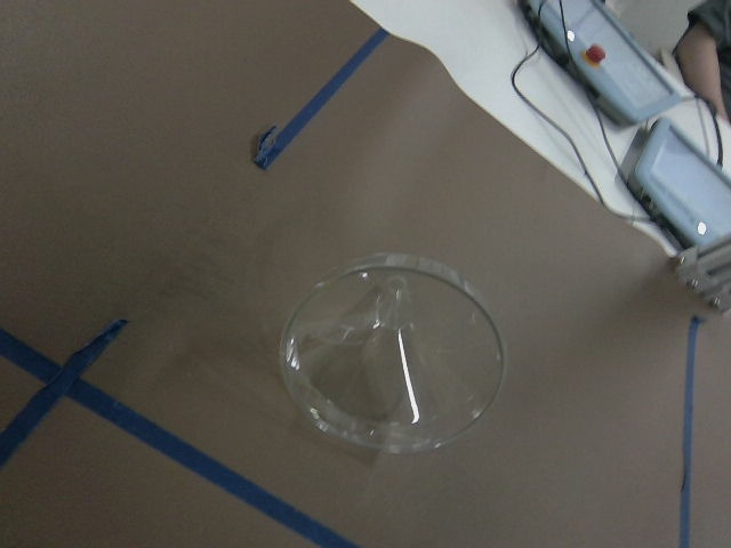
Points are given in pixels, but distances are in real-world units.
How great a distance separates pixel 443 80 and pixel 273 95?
180 mm

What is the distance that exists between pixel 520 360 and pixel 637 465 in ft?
0.390

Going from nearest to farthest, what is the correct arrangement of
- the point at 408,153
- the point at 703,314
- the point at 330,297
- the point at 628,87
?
the point at 330,297 → the point at 408,153 → the point at 703,314 → the point at 628,87

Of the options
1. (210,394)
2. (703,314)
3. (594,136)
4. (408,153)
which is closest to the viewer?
(210,394)

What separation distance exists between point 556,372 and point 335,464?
0.192 meters

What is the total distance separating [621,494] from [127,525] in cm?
31.8

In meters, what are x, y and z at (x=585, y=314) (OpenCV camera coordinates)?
(0.180, 0.031, 0.436)

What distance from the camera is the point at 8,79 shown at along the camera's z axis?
296 mm

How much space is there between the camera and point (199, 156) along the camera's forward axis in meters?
0.331

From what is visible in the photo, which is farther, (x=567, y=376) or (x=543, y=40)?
(x=543, y=40)

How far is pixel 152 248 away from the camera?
29.2cm

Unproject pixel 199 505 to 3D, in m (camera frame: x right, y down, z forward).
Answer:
(-0.078, 0.106, 0.247)

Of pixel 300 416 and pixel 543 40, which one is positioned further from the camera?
pixel 543 40

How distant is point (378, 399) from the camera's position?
31.4 cm

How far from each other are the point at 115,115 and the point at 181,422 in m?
0.187

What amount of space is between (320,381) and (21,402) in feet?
0.472

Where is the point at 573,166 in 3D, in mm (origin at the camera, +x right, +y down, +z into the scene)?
(286, -153, 732)

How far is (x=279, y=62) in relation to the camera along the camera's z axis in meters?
0.401

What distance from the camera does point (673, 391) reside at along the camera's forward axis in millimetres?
445

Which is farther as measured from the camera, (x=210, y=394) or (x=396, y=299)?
(x=396, y=299)

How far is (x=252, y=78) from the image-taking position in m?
0.381

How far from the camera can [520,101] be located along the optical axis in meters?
0.742

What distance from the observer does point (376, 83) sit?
1.448 ft
